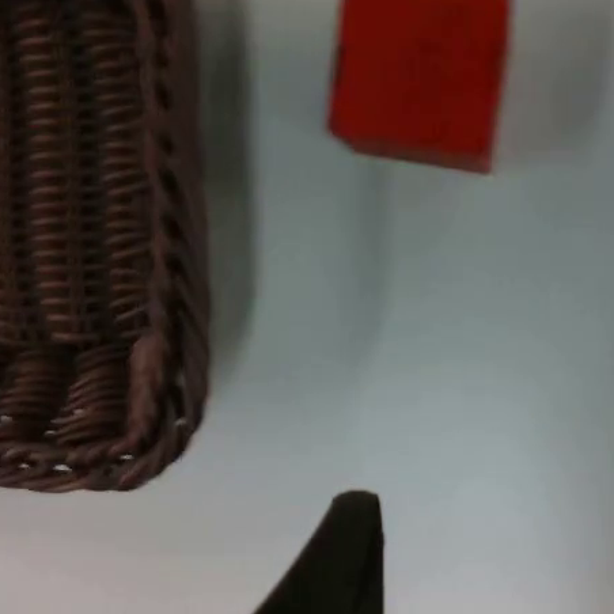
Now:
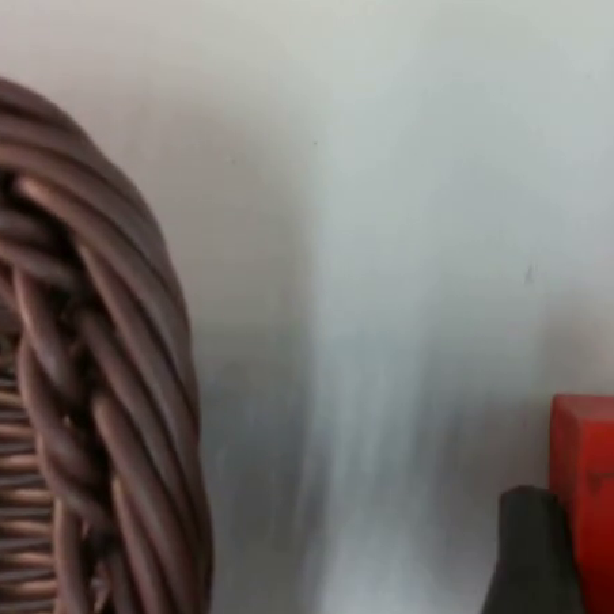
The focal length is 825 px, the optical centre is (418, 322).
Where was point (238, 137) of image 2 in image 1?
out of view
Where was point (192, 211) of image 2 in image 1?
out of view
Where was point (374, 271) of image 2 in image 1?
out of view
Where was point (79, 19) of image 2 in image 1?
out of view
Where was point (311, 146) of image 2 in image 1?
out of view
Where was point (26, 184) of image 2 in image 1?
out of view
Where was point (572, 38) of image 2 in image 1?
out of view
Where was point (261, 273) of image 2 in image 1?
out of view
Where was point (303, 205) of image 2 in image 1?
out of view
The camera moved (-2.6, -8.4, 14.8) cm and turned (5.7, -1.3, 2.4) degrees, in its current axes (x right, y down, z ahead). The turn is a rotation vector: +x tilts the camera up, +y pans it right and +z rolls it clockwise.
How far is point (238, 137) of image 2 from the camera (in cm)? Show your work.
Match in image 1: out of view, so can't triangulate
Depth by eye ~ 15.3 cm
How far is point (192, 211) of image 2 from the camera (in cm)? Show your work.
Match in image 1: out of view, so can't triangulate
Depth by eye ~ 15.4 cm
